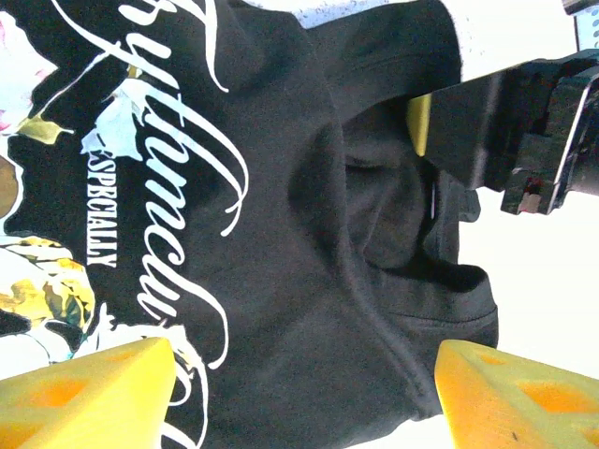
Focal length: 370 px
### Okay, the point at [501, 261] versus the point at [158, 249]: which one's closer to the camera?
point at [158, 249]

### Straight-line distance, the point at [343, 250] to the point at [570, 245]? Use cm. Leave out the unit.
43

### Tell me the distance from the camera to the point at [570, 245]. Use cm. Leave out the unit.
46

